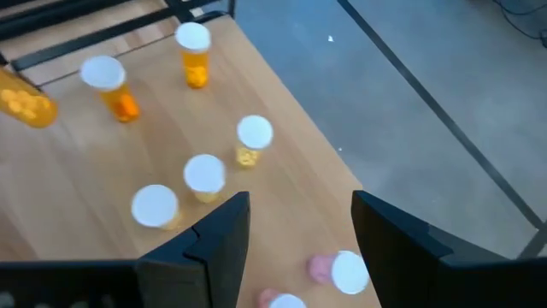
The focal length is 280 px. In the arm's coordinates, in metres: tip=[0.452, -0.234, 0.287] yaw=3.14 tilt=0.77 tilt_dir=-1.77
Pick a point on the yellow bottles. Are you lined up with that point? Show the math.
Yellow bottles: at (205, 174)
Going straight down, the gripper lands at: (261, 237)
Offset right in the picture ≈ -0.046 m
Offset up in the picture ≈ 0.033 m
Picture right, in the arm's axes = (cos(yaw), sin(yaw)) = (cos(3.14), sin(3.14)) = (-1.000, 0.002)
Picture up, in the arm's axes = (-sin(yaw), cos(yaw)) = (-0.002, -1.000)
Move = offset right × picture right + offset up × picture up = -0.046 × (-1.000, 0.002) + 0.033 × (-0.002, -1.000) = (0.046, -0.033) m
New position = tip + move = (0.452, -0.234) + (0.046, -0.033) = (0.498, -0.267) m
Distance to move = √(0.046² + (-0.033)²) = 0.057 m
Lined up (within 0.02 m)? 0.057 ≥ 0.02, so no
